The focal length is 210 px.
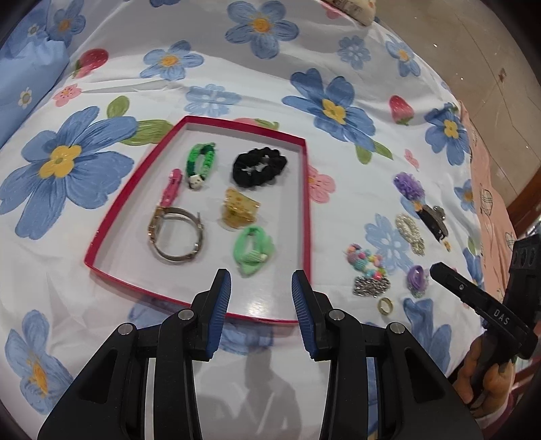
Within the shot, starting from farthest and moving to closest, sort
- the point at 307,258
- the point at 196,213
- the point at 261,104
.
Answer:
the point at 261,104 → the point at 196,213 → the point at 307,258

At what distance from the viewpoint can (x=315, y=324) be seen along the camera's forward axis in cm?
7.3

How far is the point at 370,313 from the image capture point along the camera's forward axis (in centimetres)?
20.1

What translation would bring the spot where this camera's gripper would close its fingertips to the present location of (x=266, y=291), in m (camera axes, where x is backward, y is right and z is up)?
(-0.065, 0.006, -0.032)

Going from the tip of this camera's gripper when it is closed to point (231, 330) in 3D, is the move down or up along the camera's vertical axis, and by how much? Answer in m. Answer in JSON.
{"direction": "down", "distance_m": 0.060}

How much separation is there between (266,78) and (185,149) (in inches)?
11.92

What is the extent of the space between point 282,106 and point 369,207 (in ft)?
0.898

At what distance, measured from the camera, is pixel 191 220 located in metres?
0.224

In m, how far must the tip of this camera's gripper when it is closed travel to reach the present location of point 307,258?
0.084

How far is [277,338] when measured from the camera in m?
0.168

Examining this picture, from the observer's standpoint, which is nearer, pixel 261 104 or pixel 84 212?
pixel 84 212

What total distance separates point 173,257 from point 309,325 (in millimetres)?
155

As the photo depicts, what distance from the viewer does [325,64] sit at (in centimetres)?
42.0

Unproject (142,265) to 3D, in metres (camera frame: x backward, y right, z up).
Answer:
(-0.180, -0.117, -0.042)

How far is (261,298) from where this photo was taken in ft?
0.625

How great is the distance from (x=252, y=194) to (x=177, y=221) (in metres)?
0.101

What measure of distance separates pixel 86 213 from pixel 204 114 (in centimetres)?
27.5

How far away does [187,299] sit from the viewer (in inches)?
6.91

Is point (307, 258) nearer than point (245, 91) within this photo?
Yes

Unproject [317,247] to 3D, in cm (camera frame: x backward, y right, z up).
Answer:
(-24.2, 6.8, -3.0)

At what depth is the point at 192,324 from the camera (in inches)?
2.81

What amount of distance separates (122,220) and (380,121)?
0.699m

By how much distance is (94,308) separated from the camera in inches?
5.32

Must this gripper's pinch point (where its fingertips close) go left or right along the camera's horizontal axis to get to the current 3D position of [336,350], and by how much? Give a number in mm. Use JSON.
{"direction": "right", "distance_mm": 27}

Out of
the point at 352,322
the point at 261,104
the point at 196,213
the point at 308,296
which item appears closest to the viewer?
the point at 352,322

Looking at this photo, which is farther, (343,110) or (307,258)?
(343,110)

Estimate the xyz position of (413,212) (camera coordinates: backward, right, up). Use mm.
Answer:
(-354, 321, 22)
